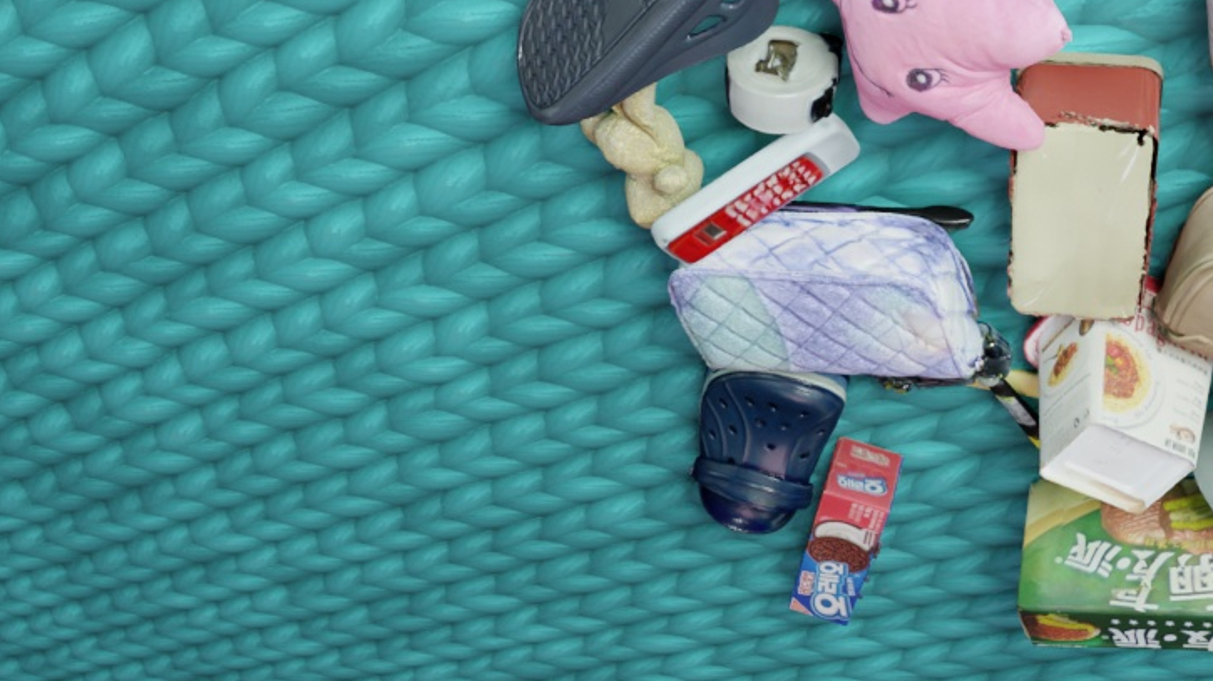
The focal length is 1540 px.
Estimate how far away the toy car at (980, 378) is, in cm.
108.1
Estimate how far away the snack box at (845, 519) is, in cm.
126.7
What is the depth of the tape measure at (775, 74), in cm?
88.9
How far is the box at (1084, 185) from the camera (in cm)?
91.1
